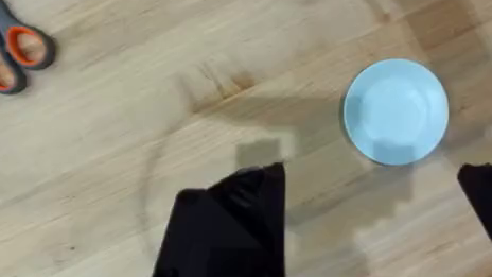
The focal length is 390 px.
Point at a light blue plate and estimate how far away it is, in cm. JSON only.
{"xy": [396, 105], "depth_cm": 42.1}
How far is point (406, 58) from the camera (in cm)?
42.6
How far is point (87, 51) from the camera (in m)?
0.409
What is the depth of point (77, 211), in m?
0.411
